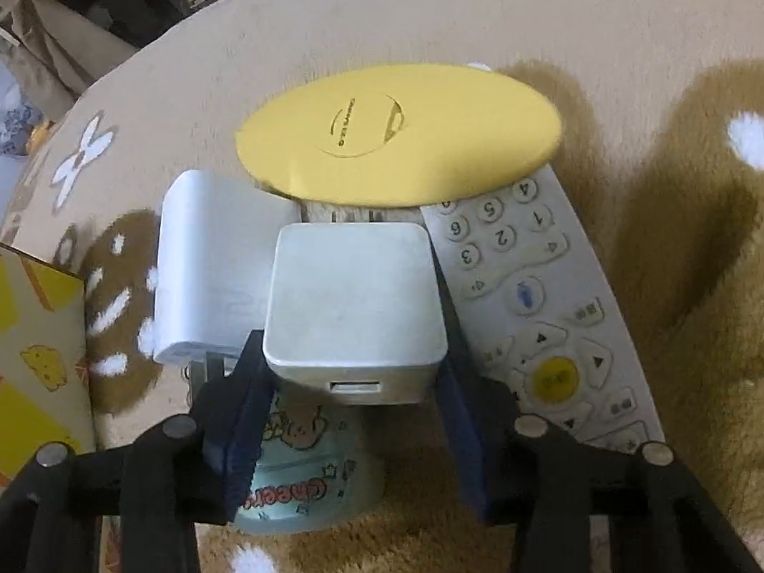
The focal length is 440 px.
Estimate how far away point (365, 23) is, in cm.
20.4
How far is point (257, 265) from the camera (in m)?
0.137
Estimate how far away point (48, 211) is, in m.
0.314
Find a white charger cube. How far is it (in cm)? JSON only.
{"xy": [356, 330], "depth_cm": 10.3}
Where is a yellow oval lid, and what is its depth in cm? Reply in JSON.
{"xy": [384, 134], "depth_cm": 14.2}
